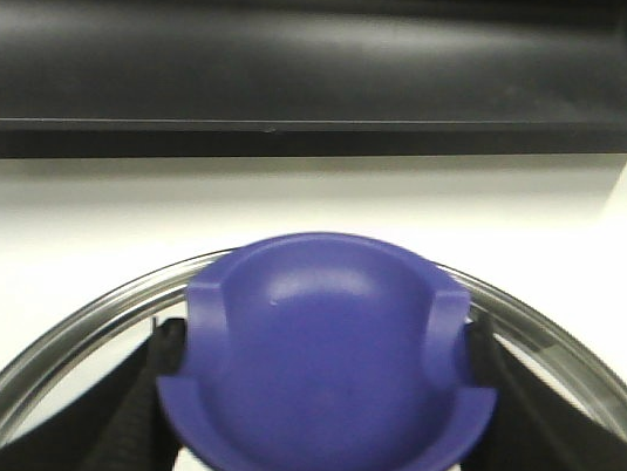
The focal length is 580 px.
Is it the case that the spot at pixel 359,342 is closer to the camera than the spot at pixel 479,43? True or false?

True

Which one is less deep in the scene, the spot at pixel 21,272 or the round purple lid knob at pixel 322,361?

The round purple lid knob at pixel 322,361

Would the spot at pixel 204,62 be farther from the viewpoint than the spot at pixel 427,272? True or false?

True

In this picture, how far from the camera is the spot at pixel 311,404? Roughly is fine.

0.11 m

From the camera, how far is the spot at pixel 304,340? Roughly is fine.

0.12 m

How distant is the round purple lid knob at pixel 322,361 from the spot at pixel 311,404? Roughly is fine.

0.01 m

